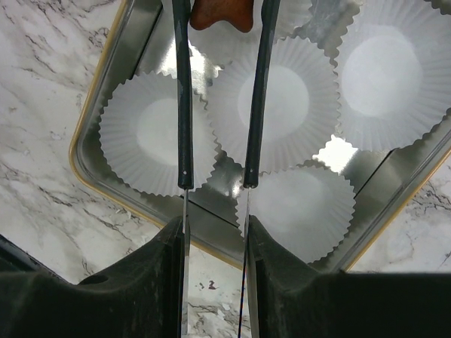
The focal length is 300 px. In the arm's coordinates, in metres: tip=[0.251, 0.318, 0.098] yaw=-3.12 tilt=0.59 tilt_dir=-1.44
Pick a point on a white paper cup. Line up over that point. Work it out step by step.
White paper cup: at (139, 124)
Spot straight below the gripper: (229, 180)
Error right in the picture ≈ -0.064 m
Error up in the picture ≈ 0.041 m
Picture right, in the arm's axes = (cos(yaw), sin(yaw)) = (cos(-3.12), sin(-3.12)) = (-1.000, -0.022)
Picture up, in the arm's axes = (-sin(yaw), cos(yaw)) = (0.022, -1.000)
Move = error right * picture right + error up * picture up = -0.064 * (-1.000, -0.022) + 0.041 * (0.022, -1.000) = (0.065, -0.040) m
New position = tip + move = (0.251, 0.318) + (0.065, -0.040) = (0.316, 0.278) m
Distance to move = sqrt(0.065^2 + (-0.040)^2) = 0.076 m
Lined up to begin with (within 0.02 m)? 0.076 >= 0.02, so no
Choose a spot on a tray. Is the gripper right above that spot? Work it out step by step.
Tray: at (385, 179)
Spot straight below the gripper: (229, 180)
Error right in the picture ≈ 0.102 m
Error up in the picture ≈ 0.008 m
Picture right, in the arm's axes = (cos(yaw), sin(yaw)) = (cos(-3.12), sin(-3.12)) = (-1.000, -0.022)
Picture up, in the arm's axes = (-sin(yaw), cos(yaw)) = (0.022, -1.000)
Move = error right * picture right + error up * picture up = 0.102 * (-1.000, -0.022) + 0.008 * (0.022, -1.000) = (-0.102, -0.010) m
New position = tip + move = (0.251, 0.318) + (-0.102, -0.010) = (0.149, 0.308) m
Distance to move = sqrt((-0.102)^2 + (-0.010)^2) = 0.102 m
Lined up (within 0.02 m)? 0.102 >= 0.02, so no
